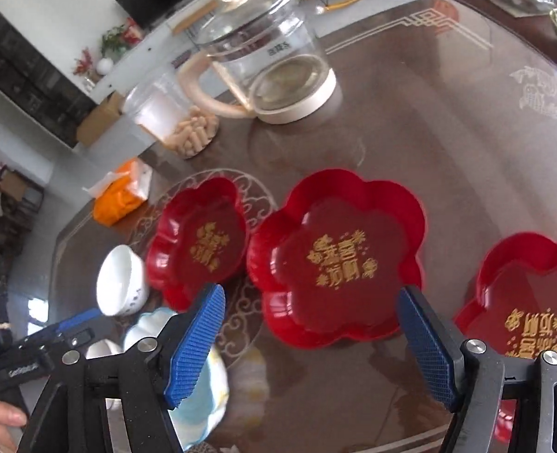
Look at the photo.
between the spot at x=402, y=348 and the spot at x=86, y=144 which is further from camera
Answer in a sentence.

Looking at the spot at x=402, y=348 and the spot at x=86, y=144, the one further back is the spot at x=86, y=144.

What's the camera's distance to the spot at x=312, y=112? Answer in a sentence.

The camera sees the spot at x=312, y=112 at a depth of 40.2 cm.

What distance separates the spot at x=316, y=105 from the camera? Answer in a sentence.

Relative to the camera, the spot at x=316, y=105 sits at a depth of 39.5 cm.

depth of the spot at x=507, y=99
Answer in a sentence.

From the lens, the spot at x=507, y=99 is about 25.5 cm away.

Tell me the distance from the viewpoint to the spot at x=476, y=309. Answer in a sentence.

From where the picture was taken, the spot at x=476, y=309 is about 18.5 cm away.

